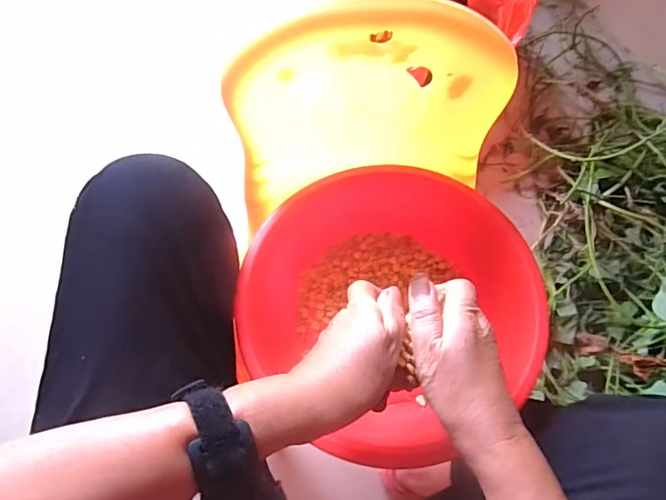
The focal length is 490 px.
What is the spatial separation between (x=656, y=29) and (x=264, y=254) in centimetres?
94.0

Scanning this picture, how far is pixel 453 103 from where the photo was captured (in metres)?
0.44

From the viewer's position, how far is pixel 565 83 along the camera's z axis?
89.2 centimetres

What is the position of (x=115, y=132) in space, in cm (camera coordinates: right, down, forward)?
(-49.7, -26.9, 111.2)

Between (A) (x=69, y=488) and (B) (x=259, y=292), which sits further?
(B) (x=259, y=292)

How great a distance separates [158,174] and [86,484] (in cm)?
22.8

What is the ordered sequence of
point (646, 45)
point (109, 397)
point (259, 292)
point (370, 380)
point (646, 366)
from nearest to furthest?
point (370, 380) < point (109, 397) < point (259, 292) < point (646, 366) < point (646, 45)

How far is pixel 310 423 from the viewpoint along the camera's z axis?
29.5 centimetres

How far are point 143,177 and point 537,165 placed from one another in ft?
2.32

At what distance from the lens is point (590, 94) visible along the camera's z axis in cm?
88.3

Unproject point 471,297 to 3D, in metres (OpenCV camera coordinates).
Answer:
(0.104, 0.035, 0.365)

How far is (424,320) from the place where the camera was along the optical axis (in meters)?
0.34

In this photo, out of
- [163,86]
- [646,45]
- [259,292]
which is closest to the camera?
[259,292]

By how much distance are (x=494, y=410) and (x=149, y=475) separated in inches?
8.22

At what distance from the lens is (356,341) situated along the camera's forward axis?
1.073 feet

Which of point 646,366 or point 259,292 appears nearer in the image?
point 259,292

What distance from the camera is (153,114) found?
1.15 metres

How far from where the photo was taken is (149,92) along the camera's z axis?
1134mm

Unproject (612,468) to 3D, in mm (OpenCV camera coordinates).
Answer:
(195, 152, 339)

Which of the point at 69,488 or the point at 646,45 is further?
the point at 646,45

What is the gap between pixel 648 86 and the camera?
3.166 ft

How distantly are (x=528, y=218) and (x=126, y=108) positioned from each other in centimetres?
90.9

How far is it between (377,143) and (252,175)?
13.5 cm
